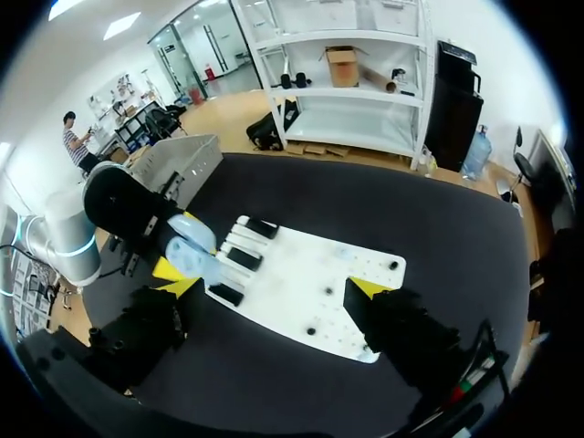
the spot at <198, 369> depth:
8 inches
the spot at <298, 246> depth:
12 inches
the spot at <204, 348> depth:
9 inches
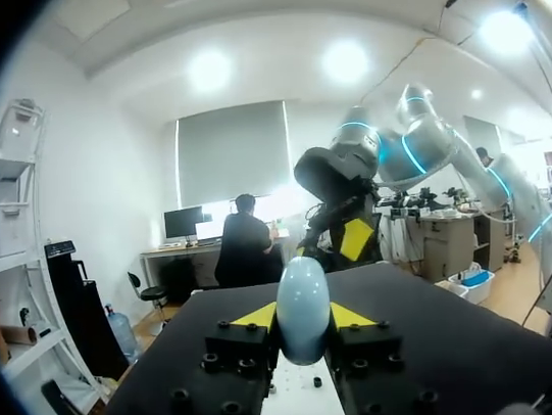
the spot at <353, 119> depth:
15 inches
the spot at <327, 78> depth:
91 inches
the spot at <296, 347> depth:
3 inches
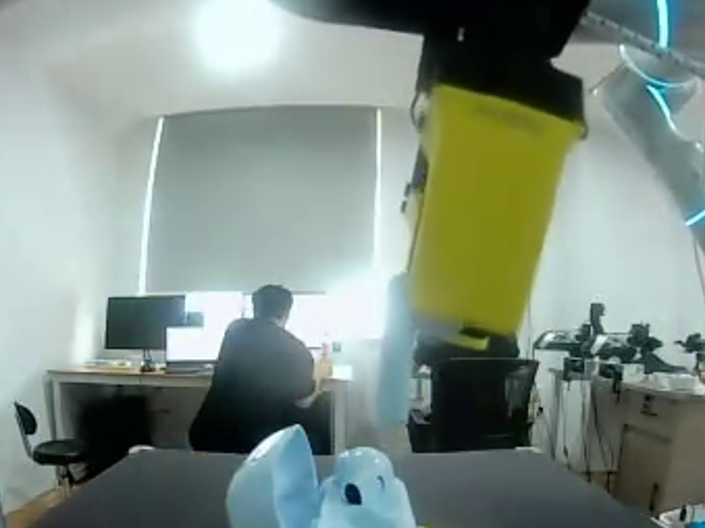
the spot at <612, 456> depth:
66 inches
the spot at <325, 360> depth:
89 inches
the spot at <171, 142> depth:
114 inches
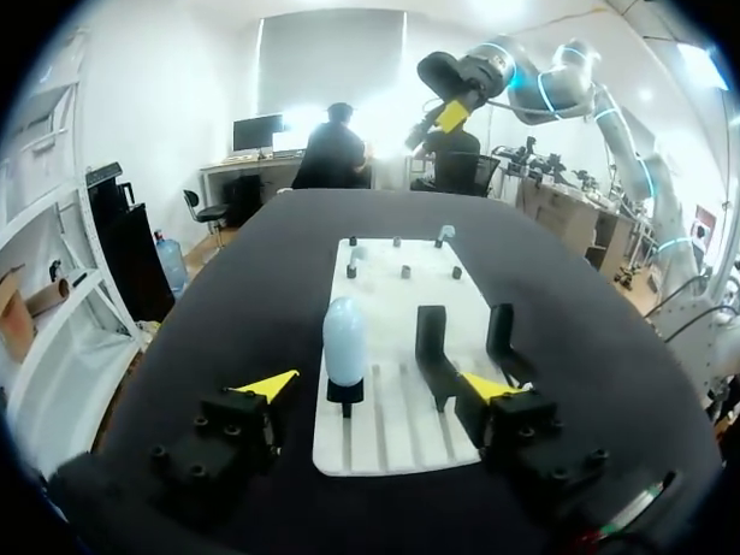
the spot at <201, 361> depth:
7 inches
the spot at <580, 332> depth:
8 inches
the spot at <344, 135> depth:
64 inches
